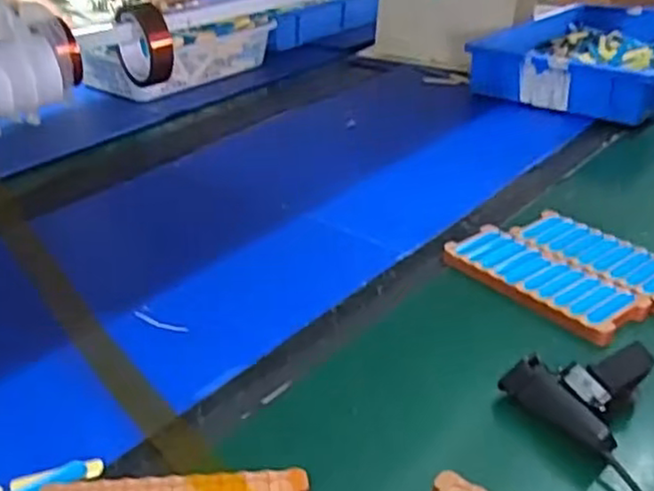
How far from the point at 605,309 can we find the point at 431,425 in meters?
0.197

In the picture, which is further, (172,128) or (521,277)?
(172,128)

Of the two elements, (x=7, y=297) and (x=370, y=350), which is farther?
(x=7, y=297)

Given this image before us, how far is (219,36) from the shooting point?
1251 millimetres

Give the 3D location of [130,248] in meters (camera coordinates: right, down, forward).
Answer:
(-0.247, 0.004, 0.832)

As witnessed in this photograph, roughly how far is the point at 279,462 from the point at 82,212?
469 millimetres

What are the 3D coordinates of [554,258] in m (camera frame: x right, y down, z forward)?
(0.219, 0.013, 0.688)

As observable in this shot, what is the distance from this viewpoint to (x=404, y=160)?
974 millimetres

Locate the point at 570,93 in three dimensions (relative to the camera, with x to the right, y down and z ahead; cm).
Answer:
(34.9, -21.9, 104.4)

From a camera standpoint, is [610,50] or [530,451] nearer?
[530,451]

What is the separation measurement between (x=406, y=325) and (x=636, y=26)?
99.2 centimetres

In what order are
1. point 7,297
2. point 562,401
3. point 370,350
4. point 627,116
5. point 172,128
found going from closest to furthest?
point 562,401 → point 370,350 → point 7,297 → point 627,116 → point 172,128

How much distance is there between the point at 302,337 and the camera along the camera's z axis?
59.3cm

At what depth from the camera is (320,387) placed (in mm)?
551

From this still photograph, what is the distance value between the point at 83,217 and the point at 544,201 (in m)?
0.550

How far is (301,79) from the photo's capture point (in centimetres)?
141.3

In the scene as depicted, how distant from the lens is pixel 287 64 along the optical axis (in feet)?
4.740

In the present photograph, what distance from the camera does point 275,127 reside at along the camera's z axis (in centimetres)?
103.4

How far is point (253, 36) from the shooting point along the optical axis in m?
1.327

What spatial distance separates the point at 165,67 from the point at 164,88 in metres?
0.362

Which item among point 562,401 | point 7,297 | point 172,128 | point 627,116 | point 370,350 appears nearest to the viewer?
point 562,401

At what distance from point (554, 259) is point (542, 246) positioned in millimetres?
21

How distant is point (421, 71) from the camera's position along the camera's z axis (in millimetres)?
1272
